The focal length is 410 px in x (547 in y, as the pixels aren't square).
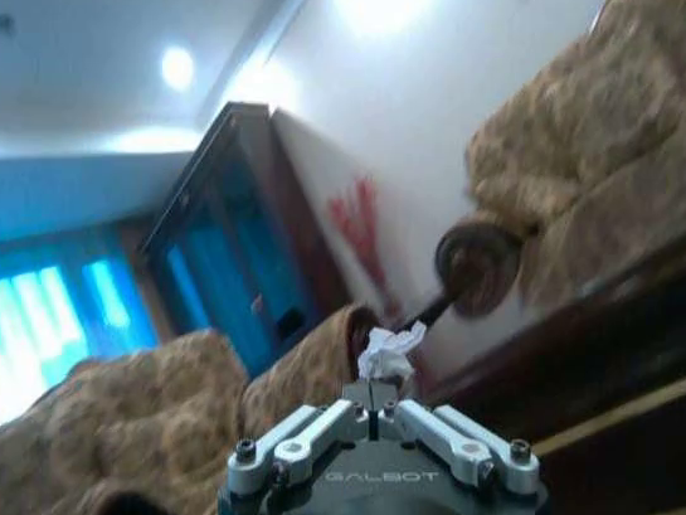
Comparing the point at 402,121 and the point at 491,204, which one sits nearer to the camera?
the point at 491,204

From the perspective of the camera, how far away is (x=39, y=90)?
2.625m

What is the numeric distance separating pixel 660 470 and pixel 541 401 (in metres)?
0.117

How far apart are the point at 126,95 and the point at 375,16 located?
1864 mm

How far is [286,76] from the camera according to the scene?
3.159 metres

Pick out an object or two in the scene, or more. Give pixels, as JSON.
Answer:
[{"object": "scrap", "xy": [389, 348]}]

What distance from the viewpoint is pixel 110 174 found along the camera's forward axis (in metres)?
3.087

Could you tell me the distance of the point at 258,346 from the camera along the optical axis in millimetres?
3184

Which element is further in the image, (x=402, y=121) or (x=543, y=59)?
(x=402, y=121)

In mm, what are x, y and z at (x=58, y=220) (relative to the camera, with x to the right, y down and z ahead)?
(-2228, -215, 3185)

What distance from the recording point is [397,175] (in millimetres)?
2760

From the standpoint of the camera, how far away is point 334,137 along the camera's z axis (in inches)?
118.14

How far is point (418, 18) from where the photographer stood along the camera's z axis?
256.0cm

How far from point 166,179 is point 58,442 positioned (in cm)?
252.1

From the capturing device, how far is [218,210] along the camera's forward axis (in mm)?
3212

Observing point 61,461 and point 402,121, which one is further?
point 402,121

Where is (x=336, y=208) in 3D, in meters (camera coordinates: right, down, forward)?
(-0.045, -0.256, 2.829)

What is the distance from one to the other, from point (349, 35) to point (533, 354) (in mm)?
2694
